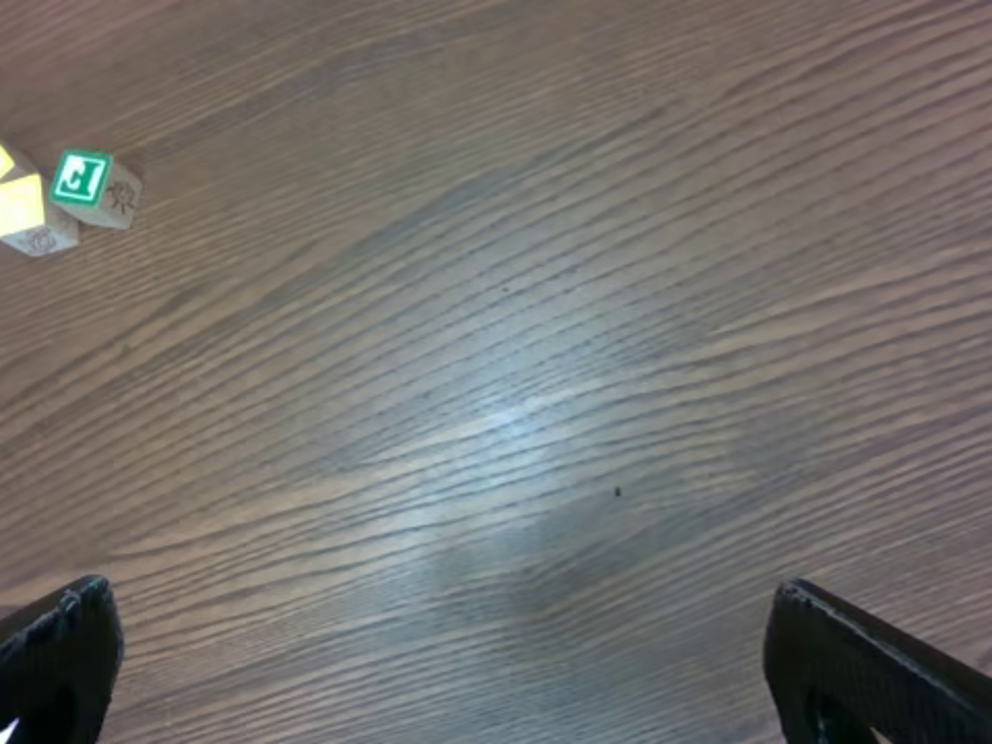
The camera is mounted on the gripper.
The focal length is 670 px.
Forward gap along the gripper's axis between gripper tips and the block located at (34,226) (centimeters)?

Roughly 27.6 cm ahead of the tips.

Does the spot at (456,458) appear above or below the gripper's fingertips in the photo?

In the photo, the spot at (456,458) is above the gripper's fingertips.

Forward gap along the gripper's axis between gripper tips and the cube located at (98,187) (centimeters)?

Roughly 28.2 cm ahead of the tips.

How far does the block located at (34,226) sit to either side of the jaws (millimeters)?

214 mm to the left, roughly.

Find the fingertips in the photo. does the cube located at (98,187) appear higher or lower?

The cube located at (98,187) is higher in the photo.

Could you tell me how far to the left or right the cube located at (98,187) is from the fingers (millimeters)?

Probably 179 mm to the left.

